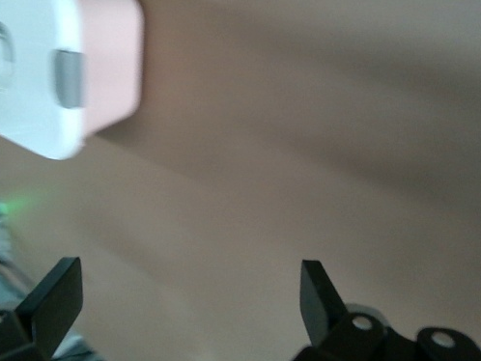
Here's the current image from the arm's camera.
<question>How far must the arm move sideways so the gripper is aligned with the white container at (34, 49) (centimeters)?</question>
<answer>19.1 cm to the left, more or less.</answer>
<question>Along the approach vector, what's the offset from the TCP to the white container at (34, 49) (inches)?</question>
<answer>I'd say 10.3 in.</answer>
